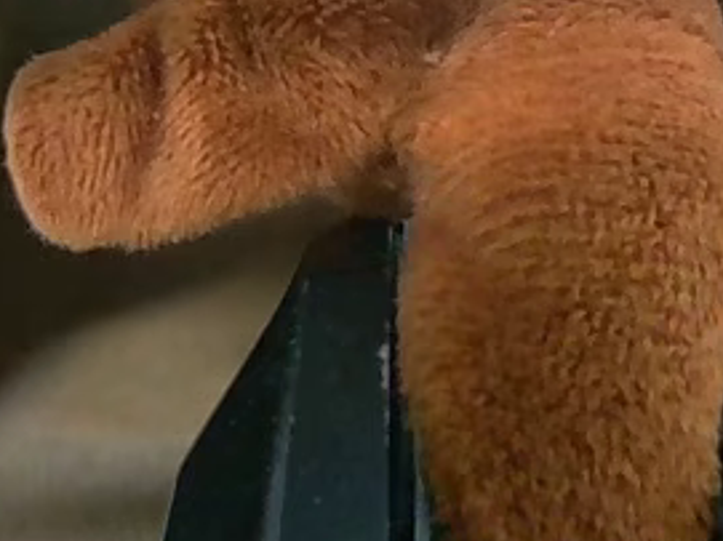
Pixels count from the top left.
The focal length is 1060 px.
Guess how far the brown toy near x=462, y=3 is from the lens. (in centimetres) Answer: Roughly 7.4 cm from the viewpoint.
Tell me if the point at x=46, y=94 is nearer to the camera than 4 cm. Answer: No
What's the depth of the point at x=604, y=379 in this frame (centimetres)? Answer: 6.0 cm from the camera.
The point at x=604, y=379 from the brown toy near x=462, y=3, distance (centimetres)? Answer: The distance is about 2.9 cm.
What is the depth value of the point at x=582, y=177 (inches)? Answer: It's about 2.5 in away.
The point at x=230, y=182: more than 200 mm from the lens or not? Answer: No
